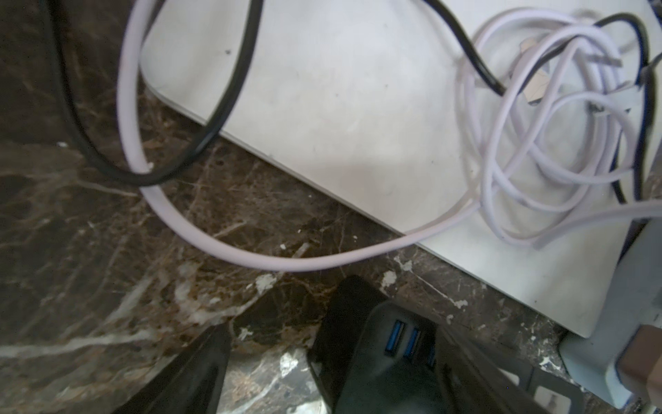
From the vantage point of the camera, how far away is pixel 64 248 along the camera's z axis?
7.9 centimetres

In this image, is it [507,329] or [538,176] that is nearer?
[538,176]

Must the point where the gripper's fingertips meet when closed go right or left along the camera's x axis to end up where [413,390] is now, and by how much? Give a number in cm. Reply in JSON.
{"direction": "right", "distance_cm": 3.3}

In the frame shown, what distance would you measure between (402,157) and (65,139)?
123 mm

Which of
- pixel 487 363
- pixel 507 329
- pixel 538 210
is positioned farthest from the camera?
pixel 507 329

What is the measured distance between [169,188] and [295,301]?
68 millimetres

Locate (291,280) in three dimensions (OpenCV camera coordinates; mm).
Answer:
(-17, 31, 106)

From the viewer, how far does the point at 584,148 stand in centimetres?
14.6

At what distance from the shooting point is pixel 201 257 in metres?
0.093

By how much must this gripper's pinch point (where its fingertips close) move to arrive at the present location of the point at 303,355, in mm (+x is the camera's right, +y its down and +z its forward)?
(-12, 16, 16)

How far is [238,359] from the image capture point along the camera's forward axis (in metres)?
0.101

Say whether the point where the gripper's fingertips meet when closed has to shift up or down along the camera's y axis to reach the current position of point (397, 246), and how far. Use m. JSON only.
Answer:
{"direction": "up", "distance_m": 0.034}

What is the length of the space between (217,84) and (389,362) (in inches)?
4.37

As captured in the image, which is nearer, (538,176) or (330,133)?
(330,133)

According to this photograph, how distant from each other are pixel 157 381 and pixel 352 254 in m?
0.071

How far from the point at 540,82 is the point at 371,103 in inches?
4.16

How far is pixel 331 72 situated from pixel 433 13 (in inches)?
2.18

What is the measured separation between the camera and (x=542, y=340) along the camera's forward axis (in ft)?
0.569

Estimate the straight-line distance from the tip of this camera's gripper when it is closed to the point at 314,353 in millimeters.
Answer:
16

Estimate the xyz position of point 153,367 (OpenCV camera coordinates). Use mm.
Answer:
(-68, 59, 91)

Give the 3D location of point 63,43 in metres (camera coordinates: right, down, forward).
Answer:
(-0.084, -0.049, 0.074)

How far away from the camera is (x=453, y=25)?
0.323 feet

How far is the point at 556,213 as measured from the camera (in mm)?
140

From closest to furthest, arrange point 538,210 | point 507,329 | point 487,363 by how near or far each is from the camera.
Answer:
point 487,363 → point 538,210 → point 507,329

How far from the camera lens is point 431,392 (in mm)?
93

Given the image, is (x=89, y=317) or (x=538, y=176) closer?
(x=89, y=317)

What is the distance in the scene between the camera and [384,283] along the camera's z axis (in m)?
0.123
